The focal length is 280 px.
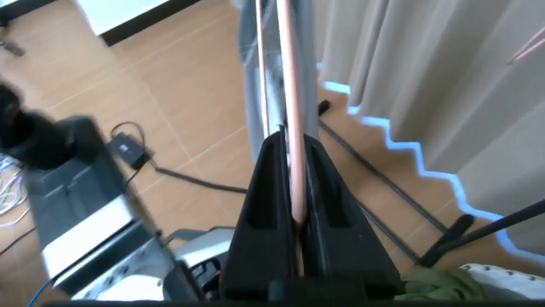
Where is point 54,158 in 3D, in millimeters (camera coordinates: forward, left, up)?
(439, 347, -6)

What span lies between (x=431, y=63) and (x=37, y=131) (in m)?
0.970

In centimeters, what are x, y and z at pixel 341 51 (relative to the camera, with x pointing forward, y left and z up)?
(107.5, -27.1, 39.8)

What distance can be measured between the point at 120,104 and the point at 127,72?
0.745 ft

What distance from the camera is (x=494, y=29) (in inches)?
25.19

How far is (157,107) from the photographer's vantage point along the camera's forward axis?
1437 mm

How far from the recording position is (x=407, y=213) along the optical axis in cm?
106.1

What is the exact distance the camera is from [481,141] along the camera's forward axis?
2.839ft

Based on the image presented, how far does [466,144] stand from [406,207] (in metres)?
0.309

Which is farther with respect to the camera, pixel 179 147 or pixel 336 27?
pixel 179 147

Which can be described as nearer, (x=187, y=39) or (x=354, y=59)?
(x=354, y=59)

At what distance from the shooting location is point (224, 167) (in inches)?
48.55

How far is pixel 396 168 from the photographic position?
3.770ft

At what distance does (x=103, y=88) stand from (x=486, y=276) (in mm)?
1816

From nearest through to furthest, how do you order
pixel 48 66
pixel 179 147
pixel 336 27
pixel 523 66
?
pixel 523 66, pixel 336 27, pixel 179 147, pixel 48 66

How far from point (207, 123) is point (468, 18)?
1.061 m

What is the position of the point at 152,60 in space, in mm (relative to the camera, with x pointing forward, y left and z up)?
(1595, 683, 544)

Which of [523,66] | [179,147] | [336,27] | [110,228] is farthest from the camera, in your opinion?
[179,147]

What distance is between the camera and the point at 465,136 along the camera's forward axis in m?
0.918

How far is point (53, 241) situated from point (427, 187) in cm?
116.6

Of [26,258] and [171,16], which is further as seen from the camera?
[171,16]

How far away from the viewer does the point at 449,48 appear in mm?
758

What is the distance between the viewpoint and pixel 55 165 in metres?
0.451
